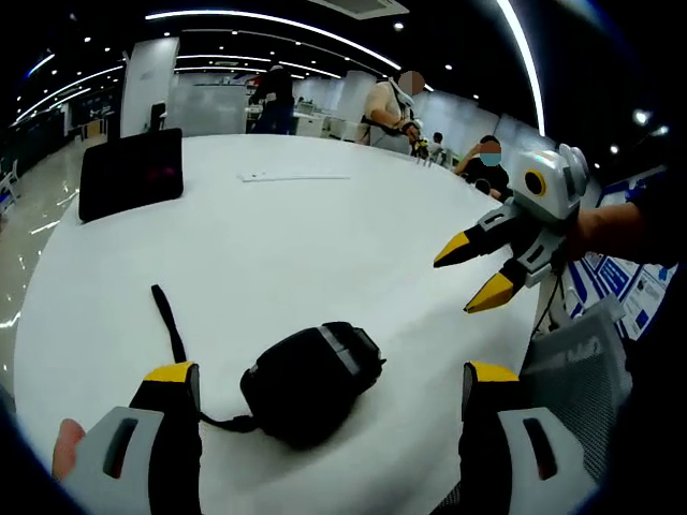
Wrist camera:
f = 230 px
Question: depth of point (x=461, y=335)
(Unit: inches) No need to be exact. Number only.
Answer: 10

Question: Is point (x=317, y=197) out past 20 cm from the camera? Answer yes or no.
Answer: yes

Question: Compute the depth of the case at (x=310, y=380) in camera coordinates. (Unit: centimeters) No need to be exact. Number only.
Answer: 10

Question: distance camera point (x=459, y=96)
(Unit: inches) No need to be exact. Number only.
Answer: 165

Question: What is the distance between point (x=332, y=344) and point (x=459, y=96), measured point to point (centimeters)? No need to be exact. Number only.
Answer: 686

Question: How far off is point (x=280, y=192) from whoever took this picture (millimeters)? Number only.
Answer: 438

